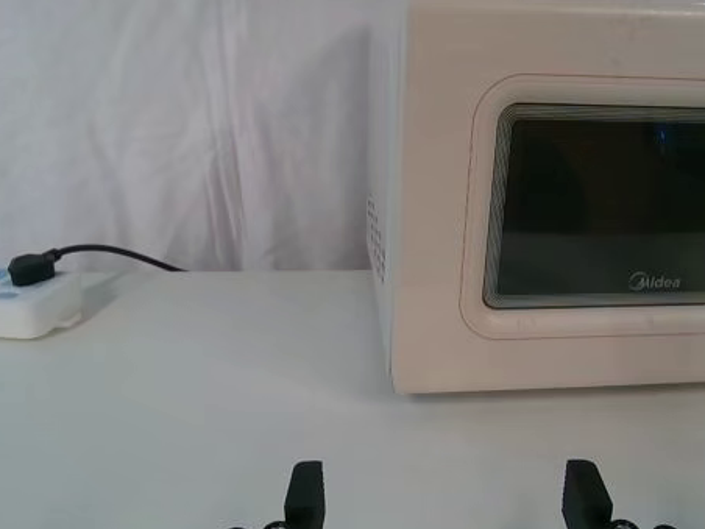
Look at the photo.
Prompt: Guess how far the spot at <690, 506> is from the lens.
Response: About 310 millimetres.

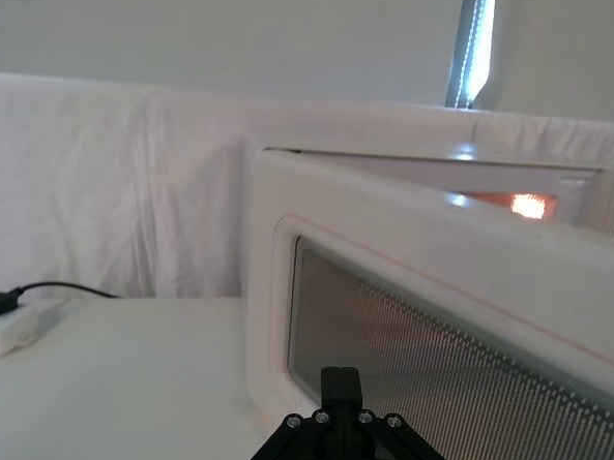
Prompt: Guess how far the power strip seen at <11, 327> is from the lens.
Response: About 467 millimetres.

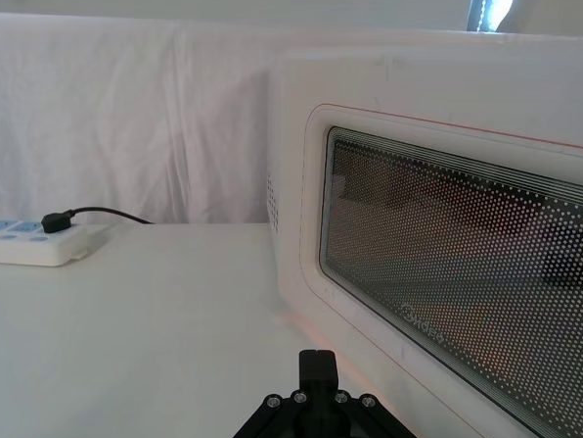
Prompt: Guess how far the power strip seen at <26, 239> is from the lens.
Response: About 478 millimetres.

